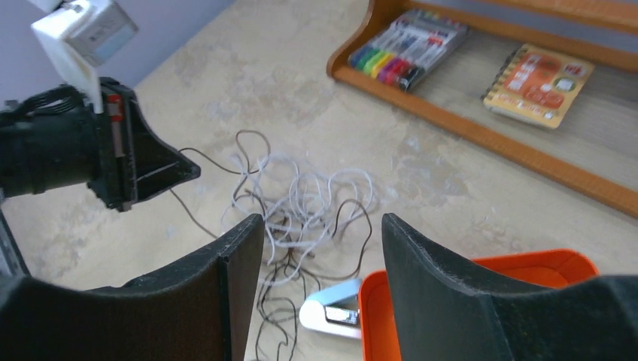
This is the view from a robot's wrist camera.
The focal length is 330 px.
lens-to-spot at pixel column 524, row 199 distance: 0.339 meters.
distance between the spot at pixel column 350, row 134 and the spot at pixel column 396, row 25: 0.182 meters.
depth reading for the spot at pixel column 396, row 25: 0.471 meters.
the spot at pixel column 59, row 176 z distance from camera: 0.232 meters.
shallower of the spot at pixel column 314, row 285 and the spot at pixel column 508, row 272: The spot at pixel column 508, row 272.
the spot at pixel column 168, row 238 depth: 0.435 meters.
